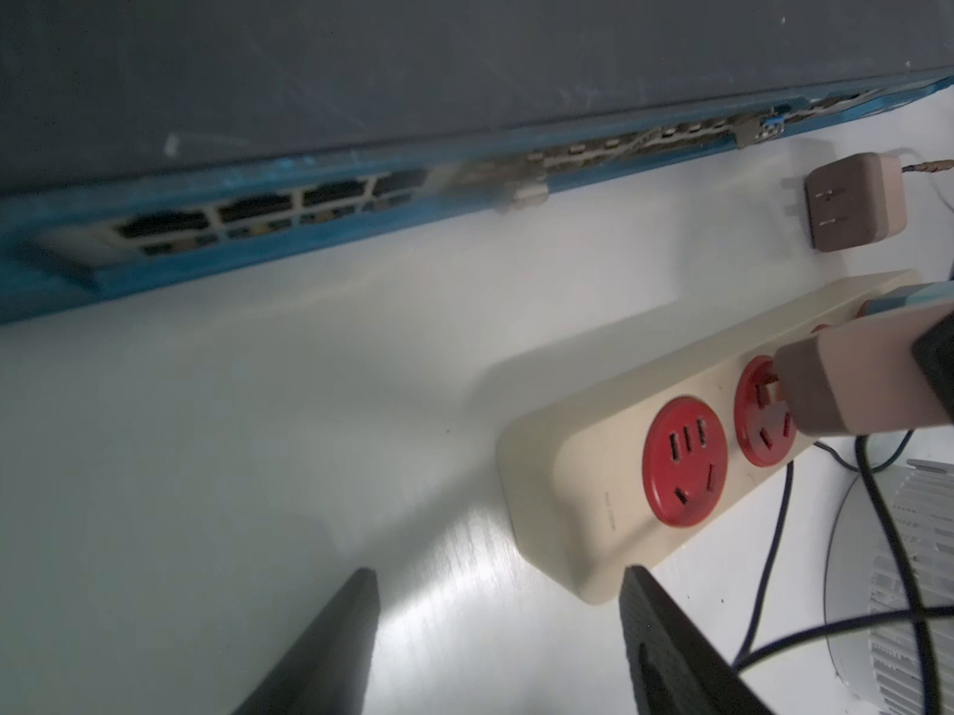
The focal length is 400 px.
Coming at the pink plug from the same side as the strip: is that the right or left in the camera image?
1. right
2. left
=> 2.
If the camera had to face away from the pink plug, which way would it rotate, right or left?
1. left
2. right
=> 1.
